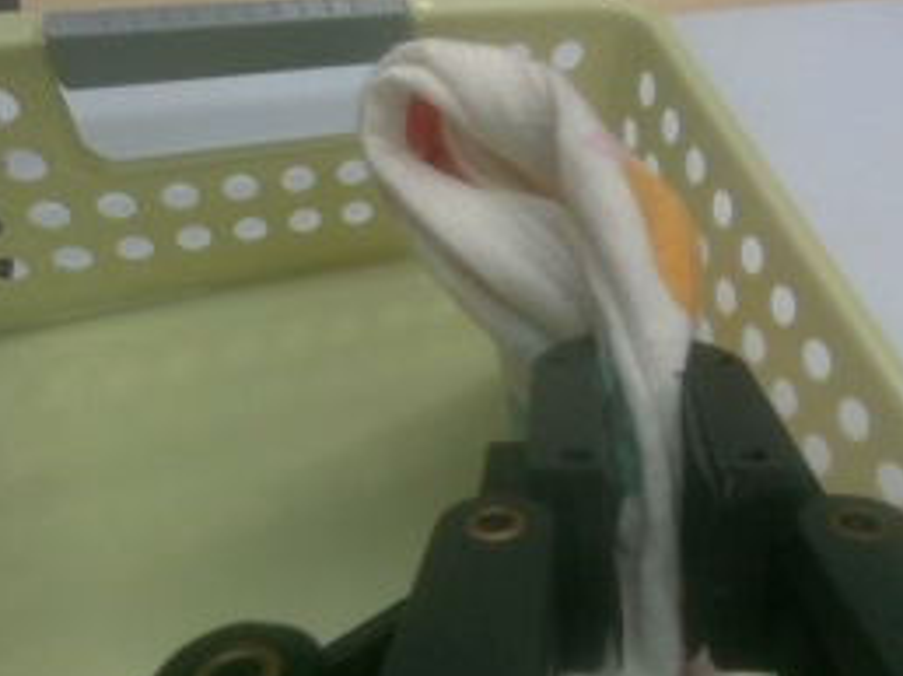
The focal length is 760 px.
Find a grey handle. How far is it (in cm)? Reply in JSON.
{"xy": [131, 47], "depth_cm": 16.3}
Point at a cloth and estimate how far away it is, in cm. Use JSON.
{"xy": [547, 225], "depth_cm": 11.2}
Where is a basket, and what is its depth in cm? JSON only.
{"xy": [159, 390], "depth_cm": 20.5}
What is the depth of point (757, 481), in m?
0.07
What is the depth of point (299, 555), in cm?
18.9
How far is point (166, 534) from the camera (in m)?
0.19
